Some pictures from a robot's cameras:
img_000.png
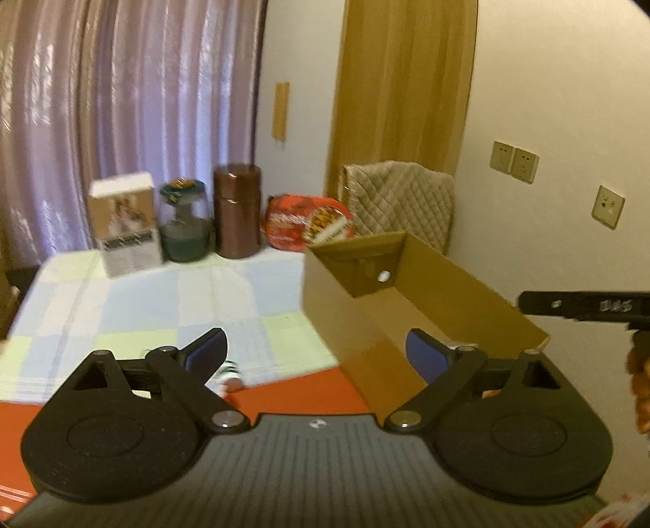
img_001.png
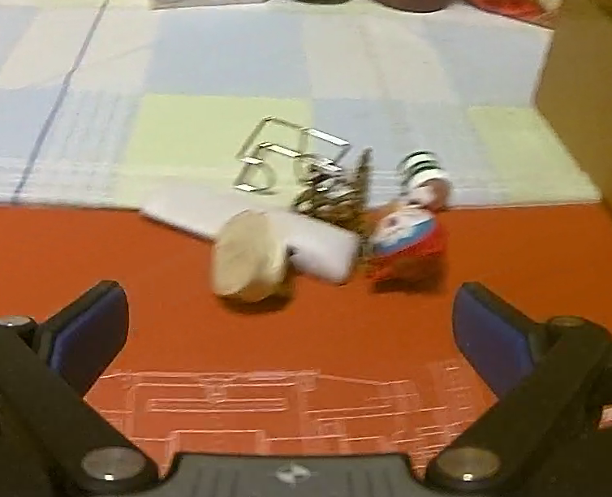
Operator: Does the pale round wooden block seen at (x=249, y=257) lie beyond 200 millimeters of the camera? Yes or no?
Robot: yes
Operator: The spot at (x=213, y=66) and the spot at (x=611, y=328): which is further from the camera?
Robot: the spot at (x=213, y=66)
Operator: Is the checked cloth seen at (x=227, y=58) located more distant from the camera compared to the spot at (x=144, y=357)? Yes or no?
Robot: yes
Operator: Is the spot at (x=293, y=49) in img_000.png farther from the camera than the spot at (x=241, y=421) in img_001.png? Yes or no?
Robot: yes
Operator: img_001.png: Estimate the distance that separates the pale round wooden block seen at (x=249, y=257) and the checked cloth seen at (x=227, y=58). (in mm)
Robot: 282 millimeters
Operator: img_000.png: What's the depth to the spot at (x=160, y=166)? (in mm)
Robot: 1268 millimeters
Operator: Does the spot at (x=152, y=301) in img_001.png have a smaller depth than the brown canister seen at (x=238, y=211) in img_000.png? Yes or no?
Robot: yes
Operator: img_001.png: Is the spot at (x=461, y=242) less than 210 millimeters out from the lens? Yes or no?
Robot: no
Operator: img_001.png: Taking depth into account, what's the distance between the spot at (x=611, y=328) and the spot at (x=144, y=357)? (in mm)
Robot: 294 millimeters
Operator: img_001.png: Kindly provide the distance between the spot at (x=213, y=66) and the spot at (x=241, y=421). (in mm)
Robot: 351 millimeters
